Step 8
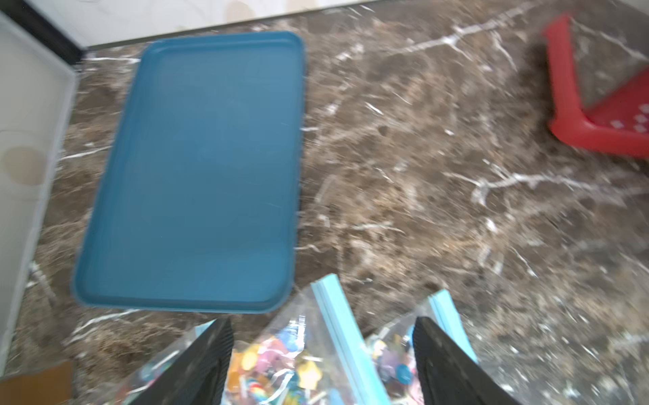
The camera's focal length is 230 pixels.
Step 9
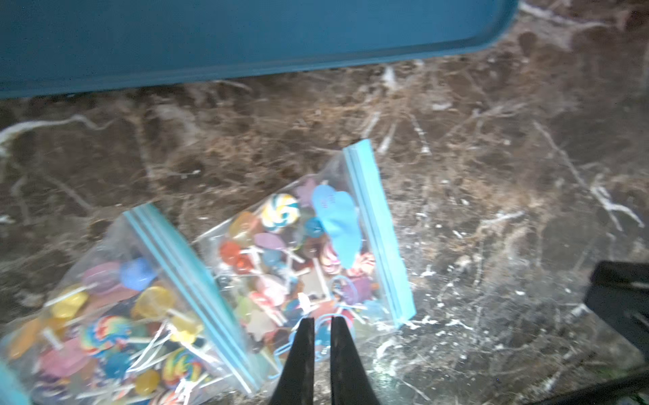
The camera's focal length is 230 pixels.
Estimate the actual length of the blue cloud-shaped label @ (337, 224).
2.3 inches

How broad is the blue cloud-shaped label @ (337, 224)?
1.2 inches

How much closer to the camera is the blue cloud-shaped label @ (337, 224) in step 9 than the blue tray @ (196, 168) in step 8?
6.0 inches

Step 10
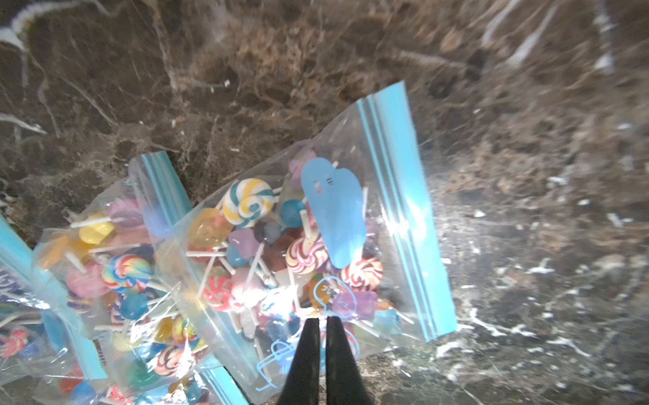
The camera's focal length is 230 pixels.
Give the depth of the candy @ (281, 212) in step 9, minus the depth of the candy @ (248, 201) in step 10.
1.7 inches

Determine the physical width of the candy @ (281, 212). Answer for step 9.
1.1 inches

